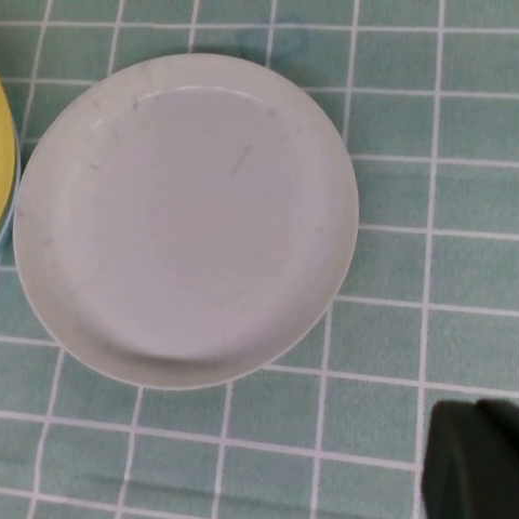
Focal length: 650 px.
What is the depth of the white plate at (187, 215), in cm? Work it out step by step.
Real size ≈ 19.3 cm
Edge pixels: (21, 192), (353, 250)
Size in pixels = √((353 - 21)² + (250 - 192)²) = 337 px
Distance from the camera = focal length × real size / size in pixels = 650 × 19.3 / 337 = 37.2 cm
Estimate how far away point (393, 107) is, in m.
0.381
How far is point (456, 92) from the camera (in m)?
0.378
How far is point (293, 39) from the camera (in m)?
0.400
